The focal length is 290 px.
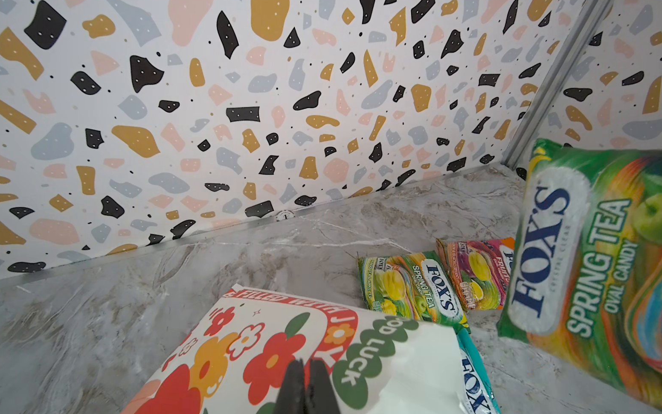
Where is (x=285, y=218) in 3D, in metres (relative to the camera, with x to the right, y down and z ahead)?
(-0.096, 0.024, 0.589)

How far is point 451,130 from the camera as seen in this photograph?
0.665m

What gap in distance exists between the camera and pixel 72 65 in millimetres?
324

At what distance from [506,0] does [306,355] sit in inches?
25.23

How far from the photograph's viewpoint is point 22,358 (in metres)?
0.347

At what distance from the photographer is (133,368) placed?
13.99 inches

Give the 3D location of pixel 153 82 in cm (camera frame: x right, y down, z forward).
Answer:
(-23.8, -15.5, 37.1)

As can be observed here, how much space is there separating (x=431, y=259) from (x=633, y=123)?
0.472 m

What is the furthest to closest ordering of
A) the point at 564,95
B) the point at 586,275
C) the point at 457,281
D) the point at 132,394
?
1. the point at 564,95
2. the point at 457,281
3. the point at 132,394
4. the point at 586,275

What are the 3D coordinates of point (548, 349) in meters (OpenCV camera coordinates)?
(0.134, 0.082, 0.184)

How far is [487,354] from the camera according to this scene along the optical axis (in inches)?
16.47

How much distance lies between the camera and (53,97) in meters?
0.333

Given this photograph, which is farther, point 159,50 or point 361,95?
point 361,95

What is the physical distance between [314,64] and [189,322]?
0.412m

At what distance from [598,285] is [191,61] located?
452mm

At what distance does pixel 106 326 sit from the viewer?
389mm

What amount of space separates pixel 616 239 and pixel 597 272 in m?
0.019

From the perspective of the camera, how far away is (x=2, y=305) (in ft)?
1.288

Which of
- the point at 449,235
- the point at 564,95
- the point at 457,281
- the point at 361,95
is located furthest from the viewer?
the point at 564,95

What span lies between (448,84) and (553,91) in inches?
11.04

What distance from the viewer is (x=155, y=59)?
1.176ft

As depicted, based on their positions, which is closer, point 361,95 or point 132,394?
point 132,394

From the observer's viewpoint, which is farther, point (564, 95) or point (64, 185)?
point (564, 95)
